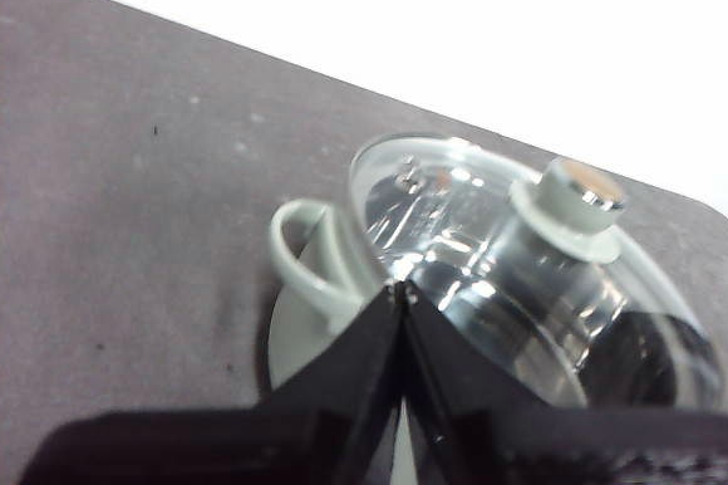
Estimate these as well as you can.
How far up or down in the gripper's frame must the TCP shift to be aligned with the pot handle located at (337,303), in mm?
down by 68 mm

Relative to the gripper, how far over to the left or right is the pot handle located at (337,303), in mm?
left by 29 mm

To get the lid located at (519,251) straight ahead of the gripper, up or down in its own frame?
down

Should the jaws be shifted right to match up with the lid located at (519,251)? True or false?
true

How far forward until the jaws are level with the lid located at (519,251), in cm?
about 20.5 cm

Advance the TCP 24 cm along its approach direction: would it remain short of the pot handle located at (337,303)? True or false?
false

